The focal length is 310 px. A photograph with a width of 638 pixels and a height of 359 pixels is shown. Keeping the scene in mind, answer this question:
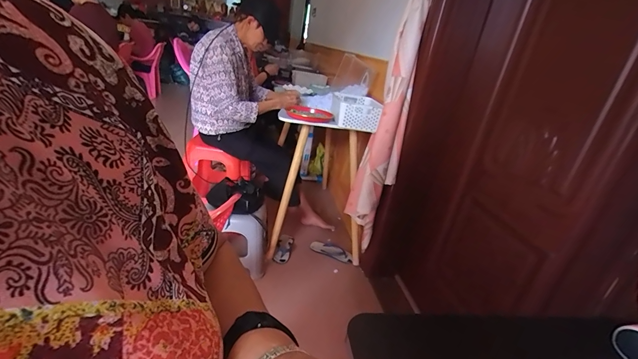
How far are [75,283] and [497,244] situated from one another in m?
1.106

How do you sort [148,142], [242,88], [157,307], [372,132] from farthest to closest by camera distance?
[242,88] → [372,132] → [148,142] → [157,307]

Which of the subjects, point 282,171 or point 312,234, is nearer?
point 282,171

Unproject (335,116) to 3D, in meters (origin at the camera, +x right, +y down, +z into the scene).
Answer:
(0.075, -0.292, 1.460)

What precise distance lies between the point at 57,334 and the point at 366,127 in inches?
50.04

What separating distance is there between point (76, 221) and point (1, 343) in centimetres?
5.4

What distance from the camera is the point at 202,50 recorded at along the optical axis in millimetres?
1379

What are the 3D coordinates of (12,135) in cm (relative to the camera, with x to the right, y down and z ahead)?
(-13.4, -1.9, 13.8)

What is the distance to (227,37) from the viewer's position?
1401mm

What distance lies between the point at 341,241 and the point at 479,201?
0.929 m

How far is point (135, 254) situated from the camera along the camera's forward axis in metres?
0.170

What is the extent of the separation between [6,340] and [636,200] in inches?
35.15

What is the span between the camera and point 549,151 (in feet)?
2.785

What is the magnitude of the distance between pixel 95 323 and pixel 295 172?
1.417 m

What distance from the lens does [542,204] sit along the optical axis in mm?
845

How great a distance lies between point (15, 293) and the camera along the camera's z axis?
0.124 metres

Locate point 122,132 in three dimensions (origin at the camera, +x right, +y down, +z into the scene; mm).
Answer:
(-122, -29, 195)

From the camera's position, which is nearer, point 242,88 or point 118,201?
point 118,201

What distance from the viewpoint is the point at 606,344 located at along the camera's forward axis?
0.377 meters

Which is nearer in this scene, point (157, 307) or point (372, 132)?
point (157, 307)

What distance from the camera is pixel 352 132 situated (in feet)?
4.749

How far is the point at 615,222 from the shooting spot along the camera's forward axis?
65.6 centimetres

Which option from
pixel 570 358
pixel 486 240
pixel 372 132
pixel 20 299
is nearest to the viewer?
pixel 20 299
